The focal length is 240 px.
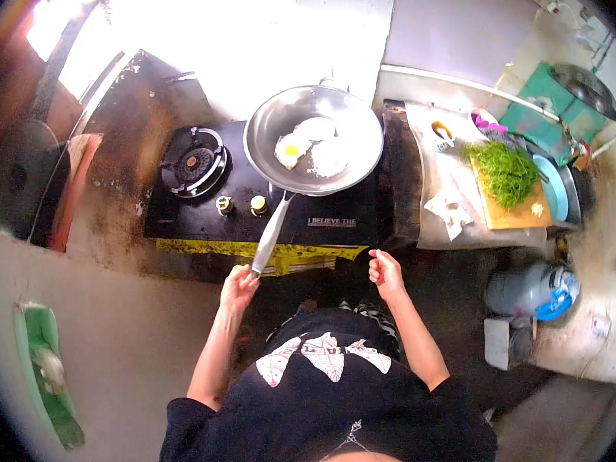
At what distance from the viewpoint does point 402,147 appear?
651 millimetres

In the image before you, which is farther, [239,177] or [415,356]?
[239,177]

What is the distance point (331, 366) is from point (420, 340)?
0.910 ft

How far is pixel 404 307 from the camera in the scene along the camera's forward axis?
0.45m

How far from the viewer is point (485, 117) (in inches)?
24.59

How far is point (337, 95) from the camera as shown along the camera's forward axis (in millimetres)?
547

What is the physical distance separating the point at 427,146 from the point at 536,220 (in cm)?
49.1

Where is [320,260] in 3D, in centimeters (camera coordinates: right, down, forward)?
(6.2, 15.1, 119.5)

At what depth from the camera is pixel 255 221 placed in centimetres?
64.7

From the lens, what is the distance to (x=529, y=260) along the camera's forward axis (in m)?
0.82

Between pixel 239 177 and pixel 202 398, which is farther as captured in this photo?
pixel 239 177

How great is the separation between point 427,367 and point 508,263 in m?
1.05

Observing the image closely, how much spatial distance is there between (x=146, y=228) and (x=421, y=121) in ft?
3.35

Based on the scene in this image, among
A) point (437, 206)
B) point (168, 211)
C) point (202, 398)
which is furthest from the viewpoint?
point (168, 211)

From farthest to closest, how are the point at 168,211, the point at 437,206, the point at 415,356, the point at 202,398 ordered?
the point at 168,211 > the point at 437,206 > the point at 415,356 > the point at 202,398

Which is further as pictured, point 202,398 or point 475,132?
point 475,132

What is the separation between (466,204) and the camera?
586mm

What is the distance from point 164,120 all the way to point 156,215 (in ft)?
1.20

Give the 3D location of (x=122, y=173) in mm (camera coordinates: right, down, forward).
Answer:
(-606, -189, 576)

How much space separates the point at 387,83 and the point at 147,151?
34.47 inches

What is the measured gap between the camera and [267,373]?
0.21 meters

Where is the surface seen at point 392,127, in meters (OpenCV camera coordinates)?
(0.271, -0.335, 0.675)

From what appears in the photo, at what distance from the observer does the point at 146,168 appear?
677mm
